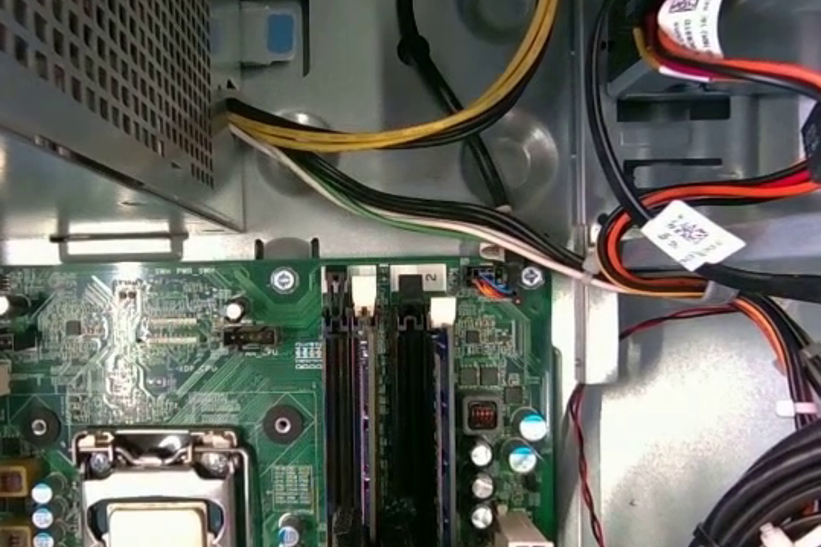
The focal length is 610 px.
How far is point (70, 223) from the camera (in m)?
0.156
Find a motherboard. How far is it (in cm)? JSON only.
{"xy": [81, 444], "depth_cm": 18.0}
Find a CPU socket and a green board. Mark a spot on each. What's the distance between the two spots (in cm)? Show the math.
CPU socket: pixel (166, 494), depth ≈ 17.8 cm
Green board: pixel (128, 352), depth ≈ 18.3 cm
Offset across the image ≈ 4.3 cm
Depth offset = 18.3 - 17.8 = 0.5 cm
Total distance = √(offset across the image² + depth offset²) = √(4.3² + 0.5²) = 4.3 cm
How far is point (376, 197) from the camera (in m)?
0.175
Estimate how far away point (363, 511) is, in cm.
16.0
